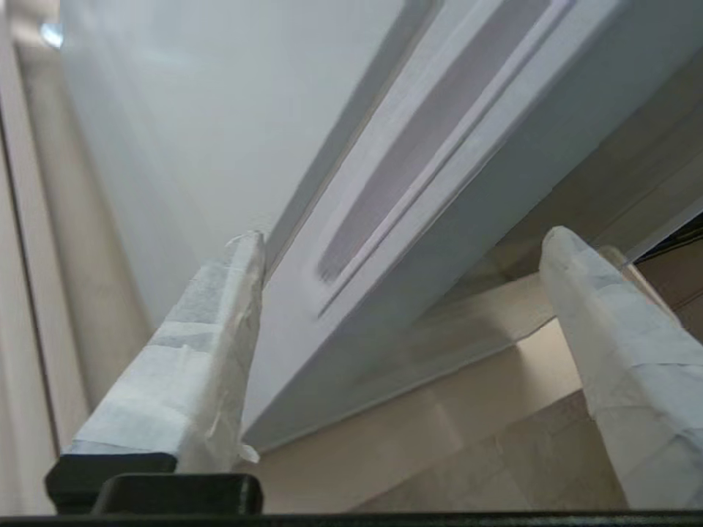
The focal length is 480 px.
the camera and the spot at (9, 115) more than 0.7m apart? No.
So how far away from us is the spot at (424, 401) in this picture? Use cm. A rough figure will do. 42cm.
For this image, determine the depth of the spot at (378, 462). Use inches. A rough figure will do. 14in.
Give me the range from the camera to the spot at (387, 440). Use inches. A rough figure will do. 15in.
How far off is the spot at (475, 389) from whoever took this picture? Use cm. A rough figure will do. 46cm.
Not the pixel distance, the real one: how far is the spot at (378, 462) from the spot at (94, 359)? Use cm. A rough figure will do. 21cm.
